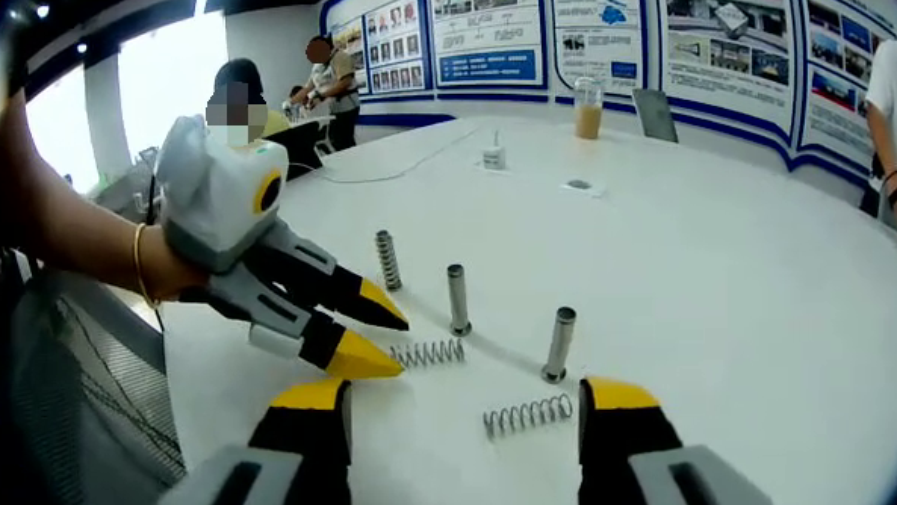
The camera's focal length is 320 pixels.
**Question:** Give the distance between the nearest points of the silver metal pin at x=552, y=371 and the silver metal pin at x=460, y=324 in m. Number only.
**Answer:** 0.066

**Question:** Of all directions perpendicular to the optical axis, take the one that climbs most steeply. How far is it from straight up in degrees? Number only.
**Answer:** 32

